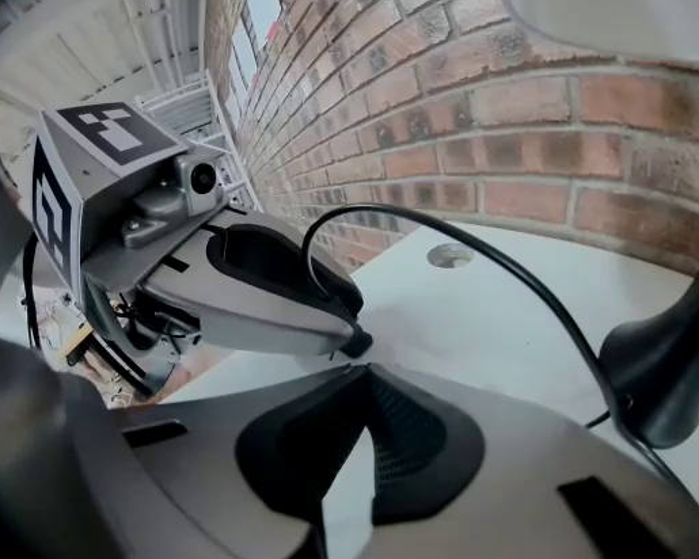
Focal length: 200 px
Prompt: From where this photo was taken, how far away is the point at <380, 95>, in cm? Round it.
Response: 26

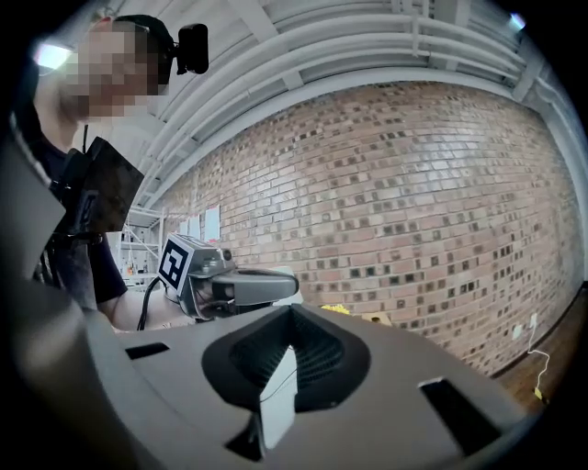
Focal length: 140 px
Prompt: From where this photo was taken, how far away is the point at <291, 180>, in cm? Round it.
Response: 83

